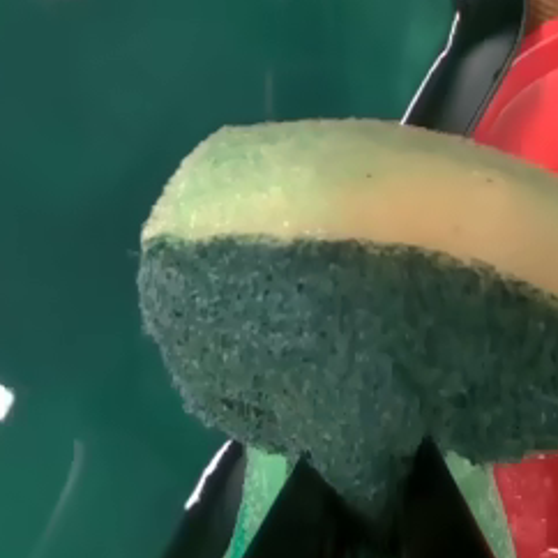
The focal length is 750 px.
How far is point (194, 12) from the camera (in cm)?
18.8
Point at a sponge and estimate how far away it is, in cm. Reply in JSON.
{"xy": [390, 284], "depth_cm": 7.5}
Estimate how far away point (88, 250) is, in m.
0.200
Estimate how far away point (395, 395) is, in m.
0.079
